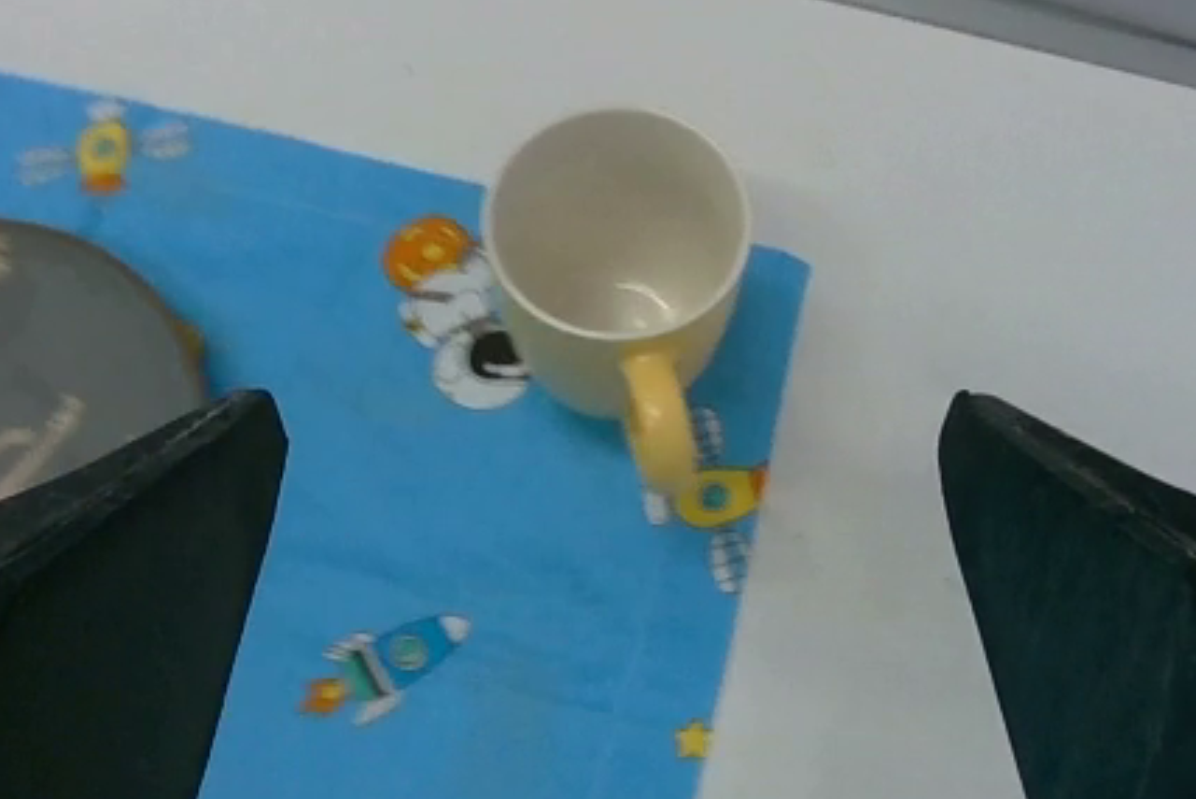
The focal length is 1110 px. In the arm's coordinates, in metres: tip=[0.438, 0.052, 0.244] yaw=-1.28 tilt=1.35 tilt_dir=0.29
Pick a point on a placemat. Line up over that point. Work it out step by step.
Placemat: at (466, 738)
Spot straight below the gripper: (598, 675)
Gap right in the image: about -0.041 m
Gap up in the image: about -0.020 m
Image right, in the arm's axes = (cos(yaw), sin(yaw)) = (cos(-1.28), sin(-1.28)) = (0.287, -0.958)
Image up, in the arm's axes = (-sin(yaw), cos(yaw)) = (0.958, 0.287)
Move = gap right * image right + gap up * image up = -0.041 * (0.287, -0.958) + (-0.020) * (0.958, 0.287) = (-0.031, 0.034) m
New position = tip + move = (0.438, 0.052) + (-0.031, 0.034) = (0.407, 0.086) m
Length of the move = sqrt((-0.031)^2 + 0.034^2) = 0.046 m
Lined up before moving (within 0.02 m)? 0.046 >= 0.02, so no
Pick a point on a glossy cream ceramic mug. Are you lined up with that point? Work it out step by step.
Glossy cream ceramic mug: at (617, 220)
Spot straight below the gripper: (598, 675)
Gap right in the image: about 0.005 m
Gap up in the image: about 0.132 m
Image right, in the arm's axes = (cos(yaw), sin(yaw)) = (cos(-1.28), sin(-1.28)) = (0.287, -0.958)
Image up, in the arm's axes = (-sin(yaw), cos(yaw)) = (0.958, 0.287)
Move = gap right * image right + gap up * image up = 0.005 * (0.287, -0.958) + 0.132 * (0.958, 0.287) = (0.128, 0.033) m
New position = tip + move = (0.438, 0.052) + (0.128, 0.033) = (0.566, 0.085) m
Length of the move = sqrt(0.128^2 + 0.033^2) = 0.132 m
Lined up (within 0.02 m)? 0.132 >= 0.02, so no
